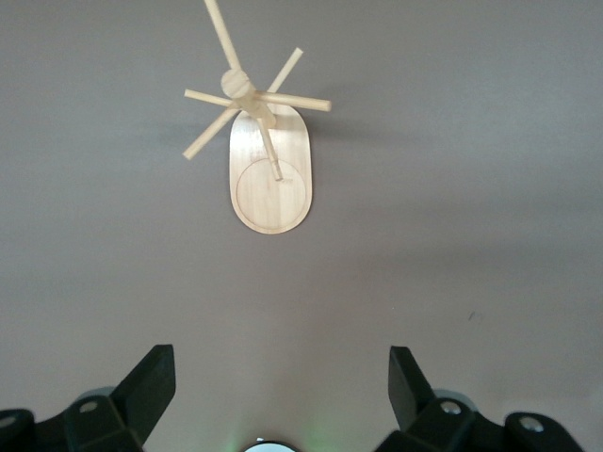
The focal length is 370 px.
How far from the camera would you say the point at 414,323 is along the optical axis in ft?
2.19

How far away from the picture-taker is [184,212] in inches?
24.93

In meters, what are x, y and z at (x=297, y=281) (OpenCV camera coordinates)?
(-0.013, 0.091, 0.654)

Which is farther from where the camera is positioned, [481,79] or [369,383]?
[369,383]

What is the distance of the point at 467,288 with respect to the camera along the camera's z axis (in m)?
0.65

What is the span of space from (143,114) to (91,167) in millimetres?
129

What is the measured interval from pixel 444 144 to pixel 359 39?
0.725 feet

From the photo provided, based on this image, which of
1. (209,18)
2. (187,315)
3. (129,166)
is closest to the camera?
(209,18)

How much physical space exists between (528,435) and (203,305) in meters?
0.63

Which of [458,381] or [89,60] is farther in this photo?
[458,381]

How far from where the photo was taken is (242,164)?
1.987ft

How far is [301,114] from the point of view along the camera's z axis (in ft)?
1.98

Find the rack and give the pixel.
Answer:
(268, 155)

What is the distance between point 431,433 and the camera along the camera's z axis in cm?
9.2

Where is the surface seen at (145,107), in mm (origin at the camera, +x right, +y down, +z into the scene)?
(-264, -203, 603)

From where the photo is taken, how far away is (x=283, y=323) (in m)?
0.67

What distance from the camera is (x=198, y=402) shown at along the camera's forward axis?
699mm

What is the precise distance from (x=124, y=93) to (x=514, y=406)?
35.66 inches
